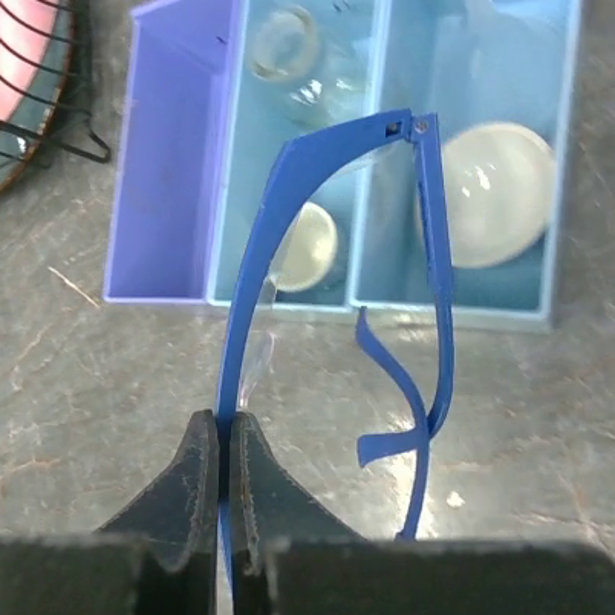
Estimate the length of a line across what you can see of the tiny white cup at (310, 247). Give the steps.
Actual size ≈ 4.4 cm
Edges: (288, 292), (328, 212)
Size in the image = √((328 - 288)² + (292 - 212)²) = 89 px
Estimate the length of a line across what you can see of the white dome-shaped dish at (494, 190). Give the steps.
Actual size ≈ 6.2 cm
Edges: (494, 121), (508, 258)
Size in the image = √((508 - 494)² + (258 - 121)²) = 138 px
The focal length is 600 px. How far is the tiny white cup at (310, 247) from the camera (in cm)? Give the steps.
Depth = focal length × actual size / size in the image = 600 × 4.4 / 89 = 29.7 cm
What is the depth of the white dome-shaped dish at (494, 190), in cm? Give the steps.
Depth = focal length × actual size / size in the image = 600 × 6.2 / 138 = 27.0 cm
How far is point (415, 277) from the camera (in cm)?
30.4
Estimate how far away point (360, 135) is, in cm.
14.1
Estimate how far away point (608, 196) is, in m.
0.264
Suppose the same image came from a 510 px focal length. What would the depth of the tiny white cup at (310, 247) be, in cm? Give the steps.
Depth = focal length × actual size / size in the image = 510 × 4.4 / 89 = 25.2 cm
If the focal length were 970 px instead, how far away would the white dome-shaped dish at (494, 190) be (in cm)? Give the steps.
Depth = focal length × actual size / size in the image = 970 × 6.2 / 138 = 43.6 cm
